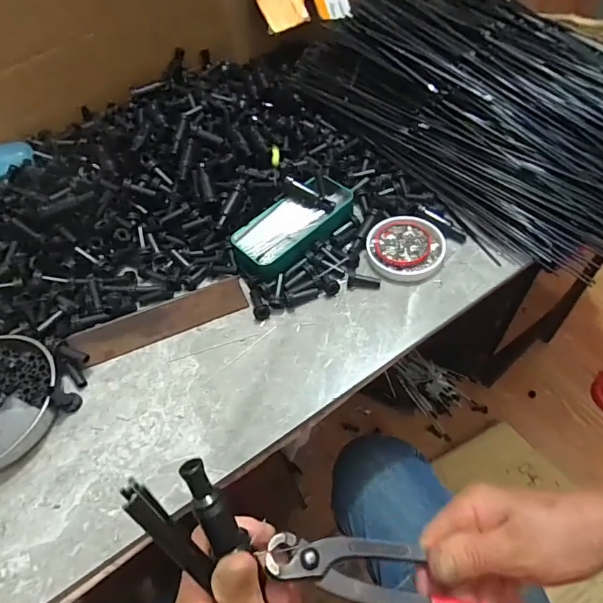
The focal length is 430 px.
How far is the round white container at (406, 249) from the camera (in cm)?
50.1
